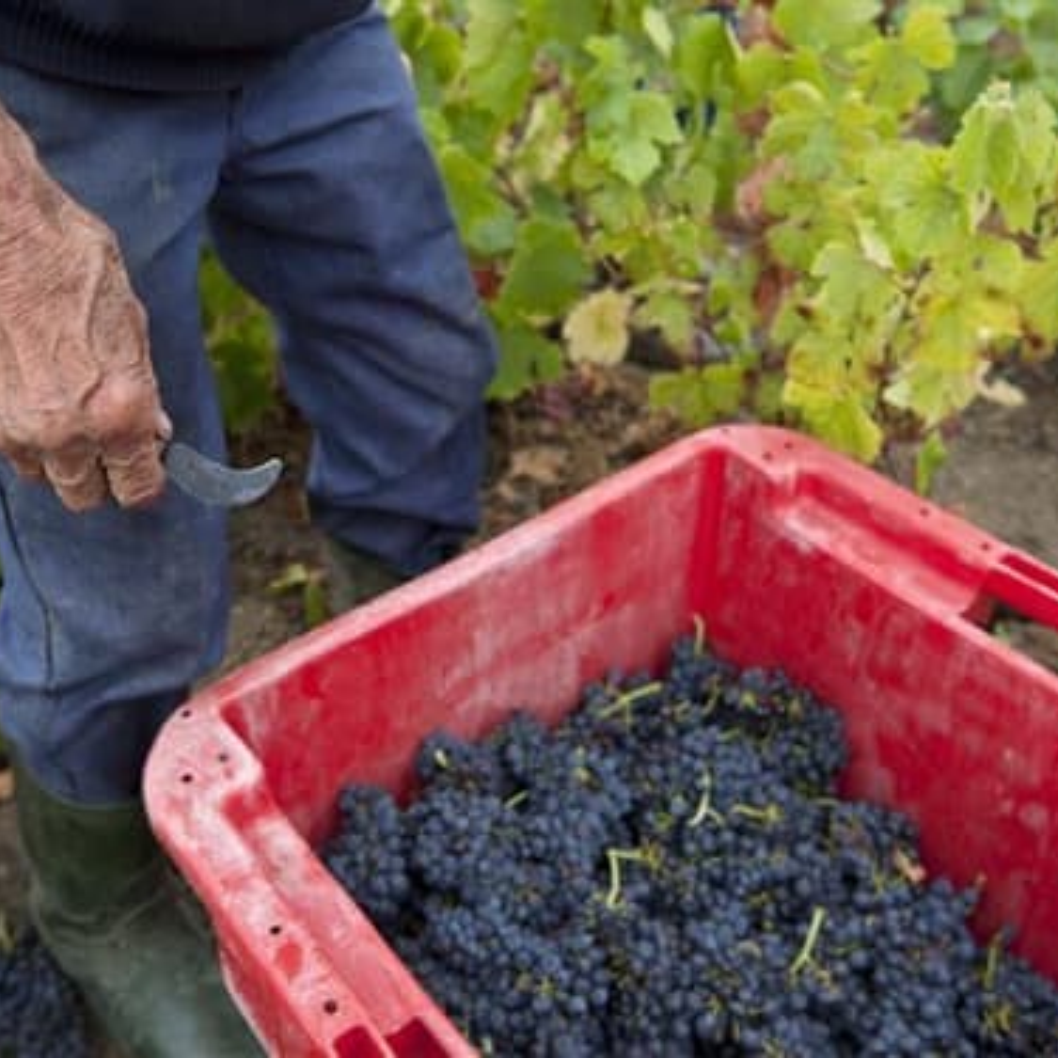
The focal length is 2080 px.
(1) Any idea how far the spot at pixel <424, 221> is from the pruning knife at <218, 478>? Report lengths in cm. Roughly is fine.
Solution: I'd say 24 cm.
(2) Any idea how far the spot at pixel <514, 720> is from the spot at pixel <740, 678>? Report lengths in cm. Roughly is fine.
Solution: I'd say 12 cm.
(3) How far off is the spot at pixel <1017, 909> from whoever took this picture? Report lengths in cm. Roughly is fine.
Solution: Approximately 97 cm.
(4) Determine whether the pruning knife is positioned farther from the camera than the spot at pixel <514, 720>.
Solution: no
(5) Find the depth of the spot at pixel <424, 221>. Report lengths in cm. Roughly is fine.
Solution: About 104 cm.
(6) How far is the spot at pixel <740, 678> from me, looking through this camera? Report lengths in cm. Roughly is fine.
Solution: About 105 cm from the camera.
